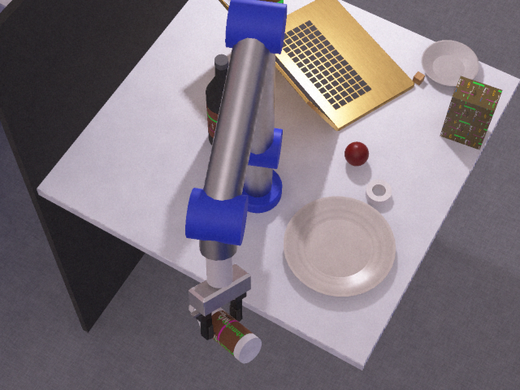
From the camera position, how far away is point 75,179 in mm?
2248

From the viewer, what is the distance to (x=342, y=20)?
8.129ft

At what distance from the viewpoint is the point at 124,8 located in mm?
2218

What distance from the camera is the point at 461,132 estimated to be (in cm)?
227.1

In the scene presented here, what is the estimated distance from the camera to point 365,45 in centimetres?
243.9

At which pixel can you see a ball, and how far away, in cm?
(357, 153), 222.9 cm

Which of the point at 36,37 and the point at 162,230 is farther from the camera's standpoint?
the point at 162,230

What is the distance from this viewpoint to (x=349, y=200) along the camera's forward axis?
220.8 cm

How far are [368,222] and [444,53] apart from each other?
53.5 cm

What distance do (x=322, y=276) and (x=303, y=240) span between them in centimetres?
9.9

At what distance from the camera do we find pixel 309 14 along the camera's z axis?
2487 mm

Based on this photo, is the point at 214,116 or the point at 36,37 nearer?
the point at 36,37

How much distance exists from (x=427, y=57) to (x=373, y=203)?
1.461 feet

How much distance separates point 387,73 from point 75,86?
76.9 centimetres

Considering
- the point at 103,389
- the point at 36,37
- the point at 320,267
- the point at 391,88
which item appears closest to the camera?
the point at 36,37

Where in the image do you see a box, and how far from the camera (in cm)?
[470,112], 219.7 cm

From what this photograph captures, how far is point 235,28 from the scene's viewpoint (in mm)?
1607

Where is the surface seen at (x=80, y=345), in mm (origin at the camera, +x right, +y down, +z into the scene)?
(-555, 465, 2970)

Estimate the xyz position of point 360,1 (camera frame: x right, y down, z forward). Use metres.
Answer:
(0.383, -0.739, 3.670)
